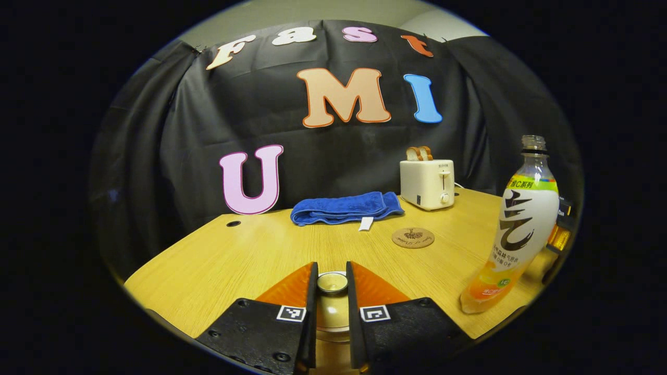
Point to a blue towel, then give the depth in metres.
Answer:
[345,207], 0.491 metres

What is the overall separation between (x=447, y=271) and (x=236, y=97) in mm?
871

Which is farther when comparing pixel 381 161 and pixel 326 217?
pixel 381 161

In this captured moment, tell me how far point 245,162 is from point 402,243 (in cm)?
60.1

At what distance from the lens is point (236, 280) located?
0.664 ft

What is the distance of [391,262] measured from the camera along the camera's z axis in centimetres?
24.8

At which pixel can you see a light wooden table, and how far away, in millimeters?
[250, 255], 294 millimeters

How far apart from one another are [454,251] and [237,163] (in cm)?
71.4

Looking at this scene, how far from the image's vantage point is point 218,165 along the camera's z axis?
54.7 cm

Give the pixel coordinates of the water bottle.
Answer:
[516,229]

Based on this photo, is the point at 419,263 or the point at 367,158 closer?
the point at 419,263

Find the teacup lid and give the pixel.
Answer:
(332,282)

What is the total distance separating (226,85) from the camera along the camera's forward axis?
46.7 centimetres

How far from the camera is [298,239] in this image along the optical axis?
1.215 ft

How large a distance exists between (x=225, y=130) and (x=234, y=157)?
139 mm

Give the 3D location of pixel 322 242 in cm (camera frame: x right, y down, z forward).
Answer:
(-2.6, 13.1, 34.2)

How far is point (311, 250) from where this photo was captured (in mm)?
314

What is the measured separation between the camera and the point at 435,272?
0.633 ft

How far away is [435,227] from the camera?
1.106ft

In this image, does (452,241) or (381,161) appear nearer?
(452,241)

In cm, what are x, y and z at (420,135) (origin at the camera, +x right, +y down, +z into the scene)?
(35.9, -25.4, 59.4)
